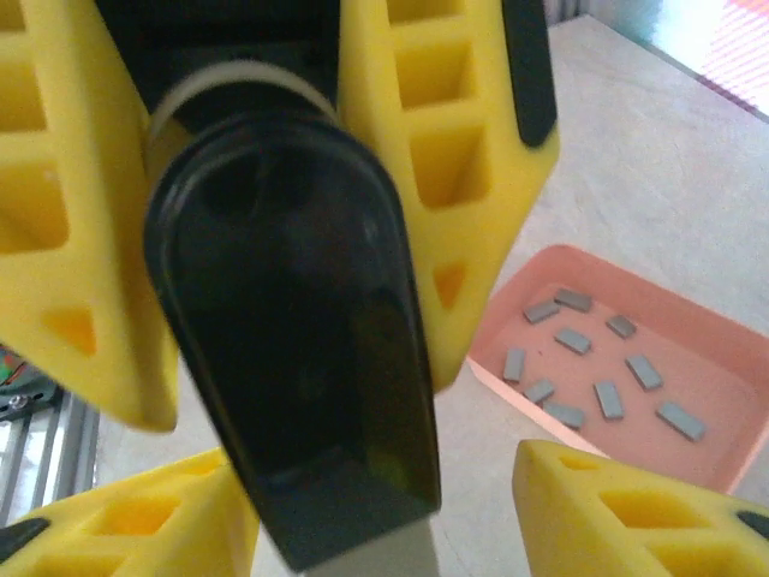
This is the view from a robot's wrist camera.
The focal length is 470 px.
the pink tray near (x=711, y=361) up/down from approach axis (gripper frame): down by 12.1cm
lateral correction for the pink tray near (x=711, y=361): right
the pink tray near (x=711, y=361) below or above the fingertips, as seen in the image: above
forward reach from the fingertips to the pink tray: 21.2cm
